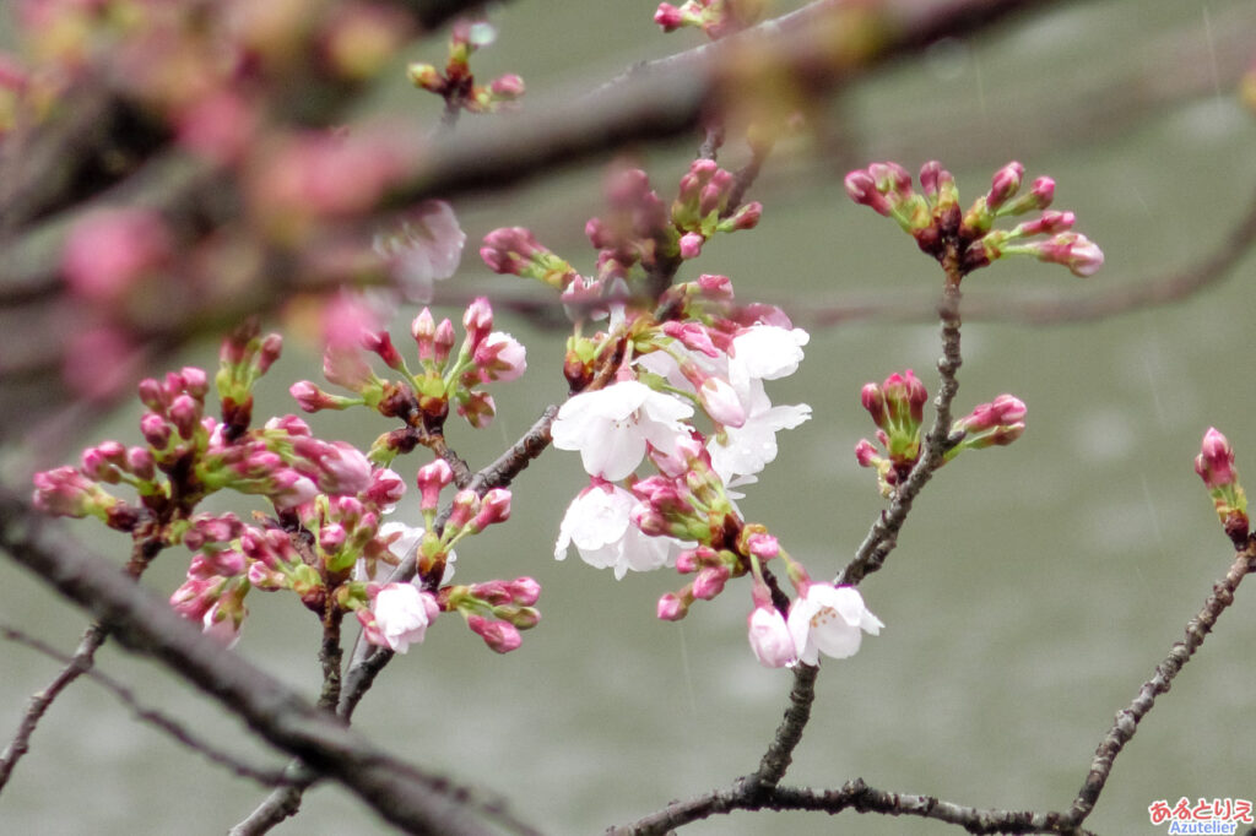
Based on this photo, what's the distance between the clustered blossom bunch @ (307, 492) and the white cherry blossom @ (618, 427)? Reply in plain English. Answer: About 7.7 cm.
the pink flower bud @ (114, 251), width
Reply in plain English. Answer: My estimate is 1.0 cm.
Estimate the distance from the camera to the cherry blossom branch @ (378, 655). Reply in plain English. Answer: Estimated at 45.9 cm.
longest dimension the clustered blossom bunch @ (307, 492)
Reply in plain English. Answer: 10.1 cm.
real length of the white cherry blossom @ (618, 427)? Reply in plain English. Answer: About 3.1 cm, I think.
